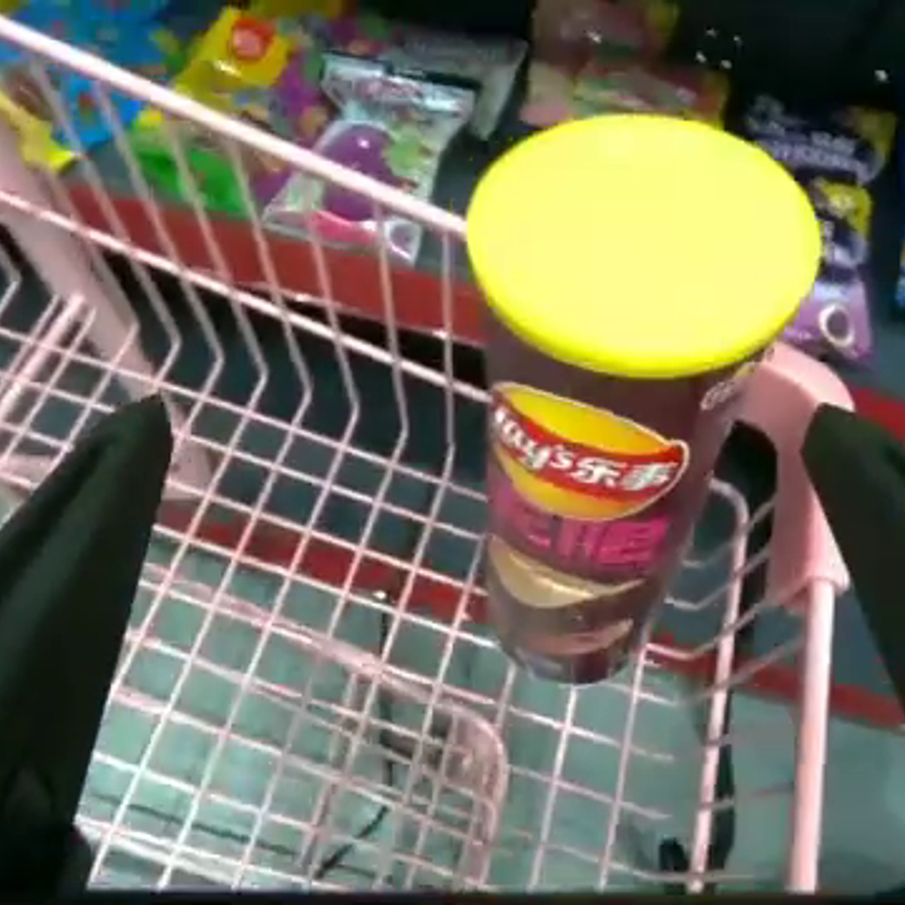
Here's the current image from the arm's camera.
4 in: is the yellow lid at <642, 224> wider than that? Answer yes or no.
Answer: No
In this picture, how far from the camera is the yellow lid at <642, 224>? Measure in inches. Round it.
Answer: 7
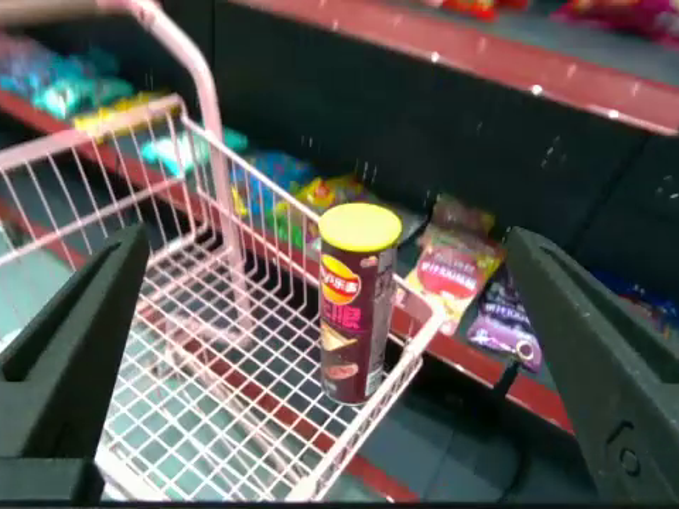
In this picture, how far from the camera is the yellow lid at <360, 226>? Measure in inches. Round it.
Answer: 15
